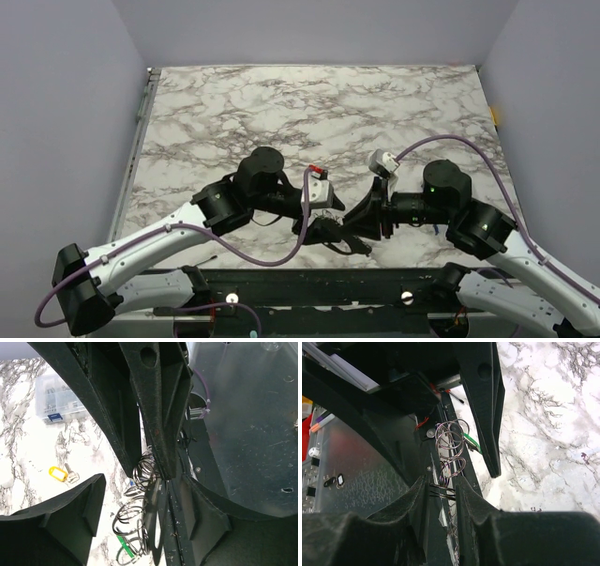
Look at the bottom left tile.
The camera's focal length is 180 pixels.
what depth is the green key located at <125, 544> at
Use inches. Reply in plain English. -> The depth is 13.4 inches.
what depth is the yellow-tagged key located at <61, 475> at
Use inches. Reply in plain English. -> The depth is 15.8 inches.
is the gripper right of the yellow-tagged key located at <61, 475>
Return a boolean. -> true
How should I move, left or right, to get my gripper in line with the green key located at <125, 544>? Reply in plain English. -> My answer: left.
